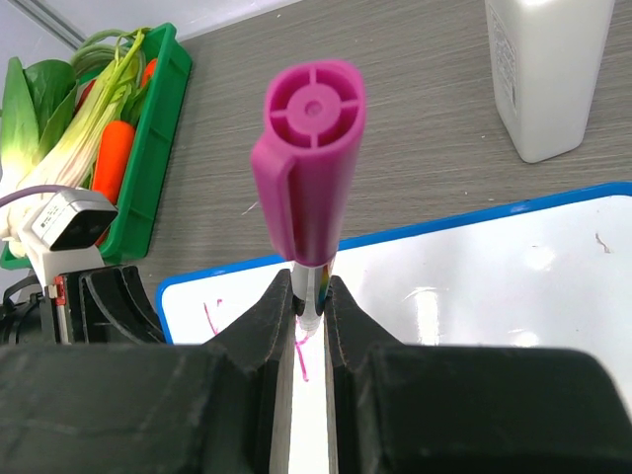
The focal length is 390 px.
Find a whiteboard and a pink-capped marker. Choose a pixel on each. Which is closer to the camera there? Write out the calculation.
Whiteboard: pixel (529, 274), depth ~ 18.4 cm
Pink-capped marker: pixel (303, 158), depth ~ 4.9 cm
Depths: 4.9 < 18.4
Closer to the camera: pink-capped marker
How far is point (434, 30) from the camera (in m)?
0.42
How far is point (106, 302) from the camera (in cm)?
27.5
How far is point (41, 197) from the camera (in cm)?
45.6
